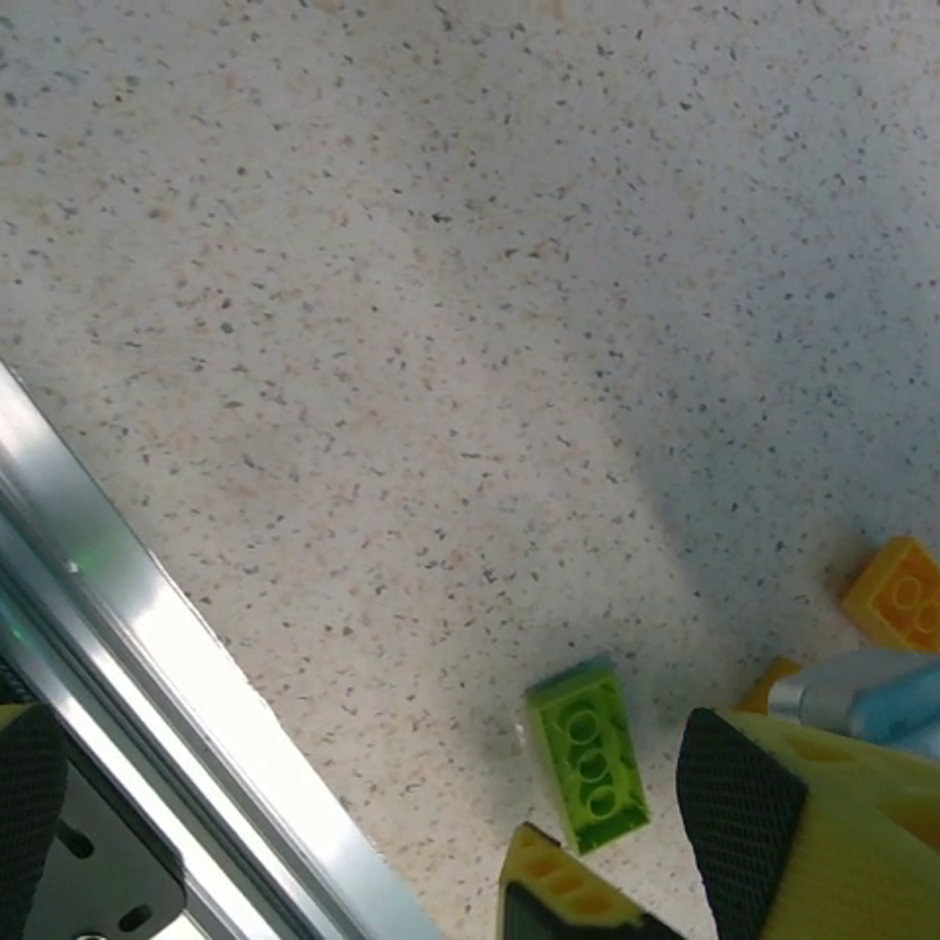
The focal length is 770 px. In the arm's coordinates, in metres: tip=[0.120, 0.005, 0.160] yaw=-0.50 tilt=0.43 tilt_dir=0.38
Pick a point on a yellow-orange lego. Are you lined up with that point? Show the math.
Yellow-orange lego: at (913, 598)
Going straight down, the gripper lands at: (236, 511)
Gap right in the image: about 0.251 m
Gap up in the image: about -0.043 m
Image right, in the arm's axes = (cos(yaw), sin(yaw)) = (cos(-0.50), sin(-0.50)) = (0.878, -0.479)
Image up, in the arm's axes = (-sin(yaw), cos(yaw)) = (0.479, 0.878)
Move = gap right * image right + gap up * image up = 0.251 * (0.878, -0.479) + (-0.043) * (0.479, 0.878) = (0.200, -0.158) m
New position = tip + move = (0.120, 0.005) + (0.200, -0.158) = (0.320, -0.153) m
Length of the move = sqrt(0.200^2 + (-0.158)^2) = 0.255 m
Lined up (within 0.02 m)? 0.255 >= 0.02, so no
